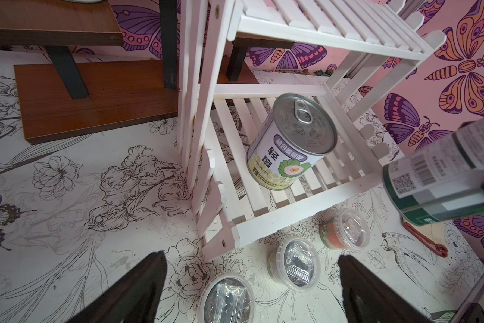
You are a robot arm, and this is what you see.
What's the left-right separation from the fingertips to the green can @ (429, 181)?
171 millimetres right.
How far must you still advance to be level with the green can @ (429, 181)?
Around 86 millimetres.
